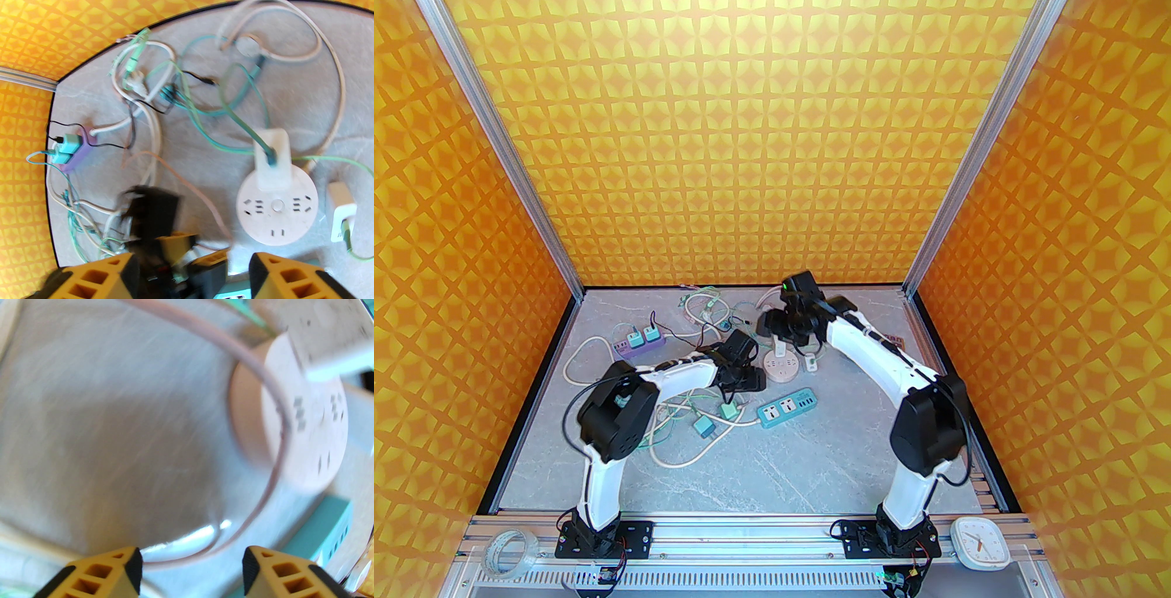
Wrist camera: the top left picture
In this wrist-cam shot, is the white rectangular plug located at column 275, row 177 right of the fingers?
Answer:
Yes.
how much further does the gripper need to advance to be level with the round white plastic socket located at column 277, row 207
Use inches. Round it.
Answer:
4
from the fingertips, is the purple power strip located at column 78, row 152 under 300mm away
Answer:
No.
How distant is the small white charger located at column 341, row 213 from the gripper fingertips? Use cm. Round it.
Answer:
16
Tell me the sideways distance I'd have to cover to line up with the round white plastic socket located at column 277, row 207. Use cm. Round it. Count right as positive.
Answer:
10
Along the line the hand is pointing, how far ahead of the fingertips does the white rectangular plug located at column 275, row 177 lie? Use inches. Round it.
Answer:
3
